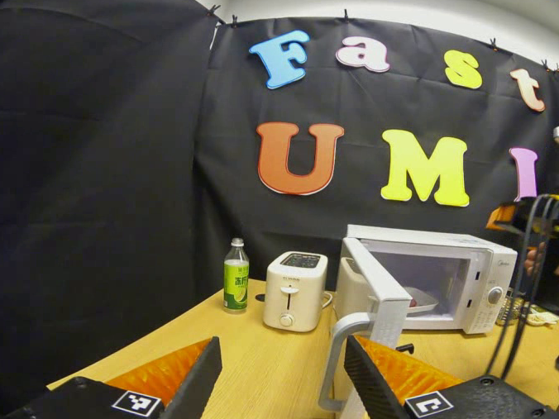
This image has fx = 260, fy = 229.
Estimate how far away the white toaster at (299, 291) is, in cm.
52.9
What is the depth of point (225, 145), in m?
0.89
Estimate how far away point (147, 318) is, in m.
0.74
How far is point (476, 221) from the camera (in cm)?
80.1
